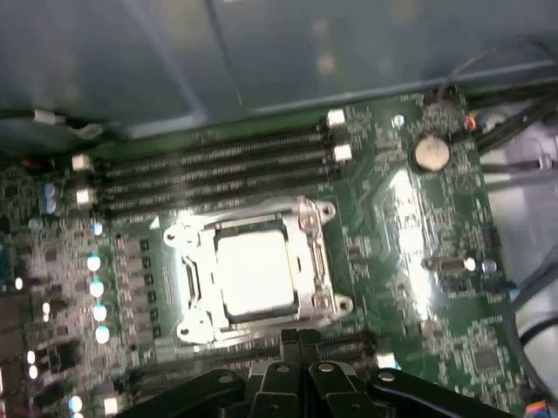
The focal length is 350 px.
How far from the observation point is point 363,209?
0.674ft

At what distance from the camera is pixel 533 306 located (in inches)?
8.32

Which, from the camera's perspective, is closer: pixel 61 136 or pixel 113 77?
pixel 113 77

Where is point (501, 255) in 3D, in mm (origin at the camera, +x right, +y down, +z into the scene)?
(132, 25, 201)

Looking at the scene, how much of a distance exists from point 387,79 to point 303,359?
6.05 inches

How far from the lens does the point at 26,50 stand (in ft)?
0.411

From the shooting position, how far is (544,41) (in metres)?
0.177

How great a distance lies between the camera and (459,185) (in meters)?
0.206

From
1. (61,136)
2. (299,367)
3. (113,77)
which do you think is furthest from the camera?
(61,136)

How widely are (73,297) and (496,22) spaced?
0.865 ft

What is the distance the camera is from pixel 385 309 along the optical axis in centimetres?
20.0

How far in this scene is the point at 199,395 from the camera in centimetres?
9.8

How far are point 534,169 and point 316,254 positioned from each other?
0.153 metres

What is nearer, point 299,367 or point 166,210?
point 299,367

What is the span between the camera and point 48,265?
8.15 inches

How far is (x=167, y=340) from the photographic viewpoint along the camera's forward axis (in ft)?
0.661

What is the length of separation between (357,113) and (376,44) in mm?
58

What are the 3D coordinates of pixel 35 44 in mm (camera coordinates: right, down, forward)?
(-87, -61, 123)

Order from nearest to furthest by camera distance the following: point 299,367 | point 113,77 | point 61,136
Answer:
point 299,367 < point 113,77 < point 61,136

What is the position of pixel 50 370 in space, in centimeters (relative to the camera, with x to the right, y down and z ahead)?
(-12.9, 9.0, 19.5)

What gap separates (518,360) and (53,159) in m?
0.300

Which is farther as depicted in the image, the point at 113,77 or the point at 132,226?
the point at 132,226

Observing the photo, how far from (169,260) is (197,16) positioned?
135 millimetres
